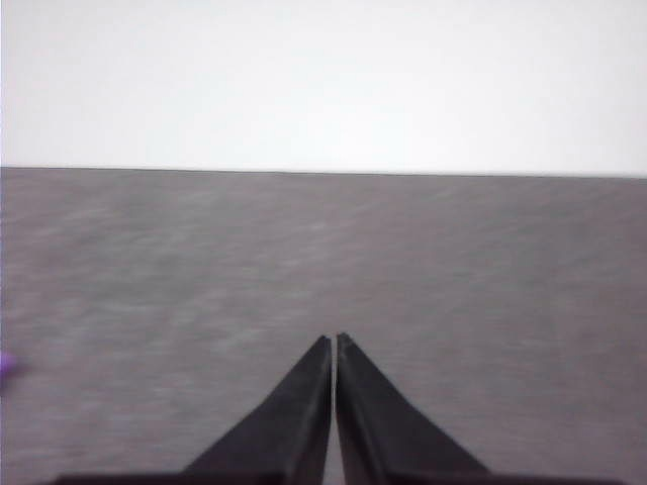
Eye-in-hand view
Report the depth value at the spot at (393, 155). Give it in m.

0.733

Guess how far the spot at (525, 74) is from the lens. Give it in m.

0.662

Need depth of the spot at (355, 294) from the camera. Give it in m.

0.454

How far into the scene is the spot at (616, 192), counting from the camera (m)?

0.670

